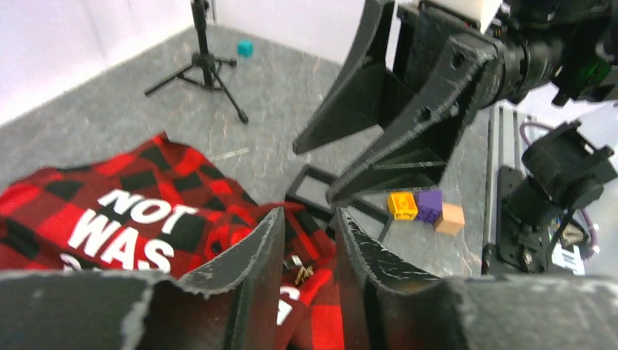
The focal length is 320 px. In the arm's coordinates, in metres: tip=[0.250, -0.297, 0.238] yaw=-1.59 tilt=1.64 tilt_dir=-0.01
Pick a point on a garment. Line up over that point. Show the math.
Garment: pixel (144, 211)
Spot straight below the gripper: (297, 306)
Gap right in the image ≈ -0.156 m
Gap up in the image ≈ 0.104 m
Image right, in the arm's axes = (cos(yaw), sin(yaw)) = (cos(-1.59), sin(-1.59)) = (-0.019, -1.000)
Image up, in the arm's axes = (-sin(yaw), cos(yaw)) = (1.000, -0.019)
Move = gap right × image right + gap up × image up = -0.156 × (-0.019, -1.000) + 0.104 × (1.000, -0.019) = (0.107, 0.154) m
Target = tip + move = (0.250, -0.297) + (0.107, 0.154) = (0.357, -0.143) m
Length of the move = √(0.107² + 0.154²) = 0.188 m
Lined up before moving (within 0.02 m)? 0.188 ≥ 0.02, so no
